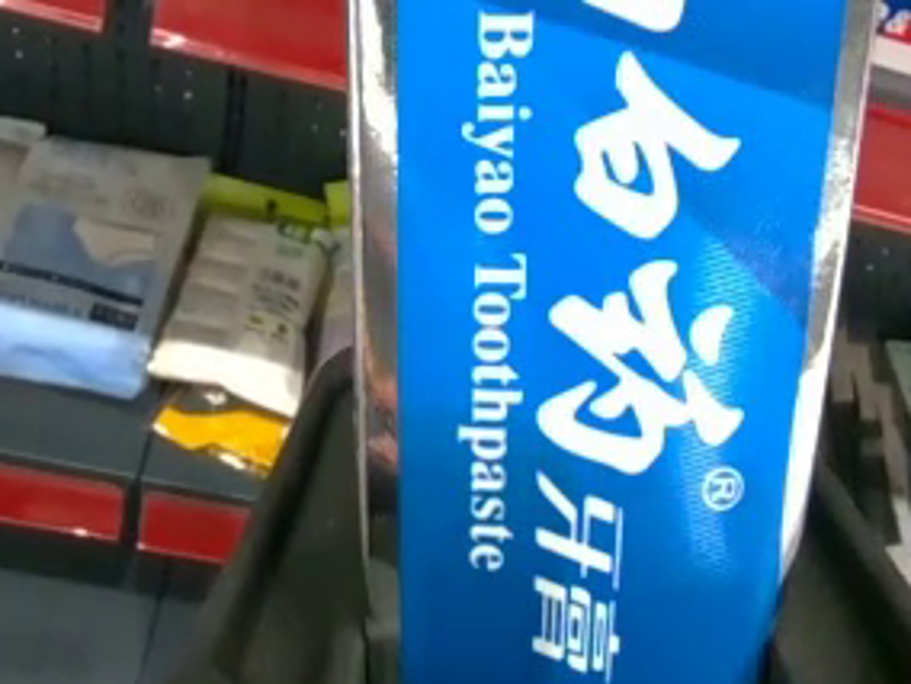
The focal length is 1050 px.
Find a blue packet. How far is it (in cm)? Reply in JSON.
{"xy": [68, 297], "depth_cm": 69.2}
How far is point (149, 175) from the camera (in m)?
0.769
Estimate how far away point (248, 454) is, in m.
0.708
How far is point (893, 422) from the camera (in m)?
0.815
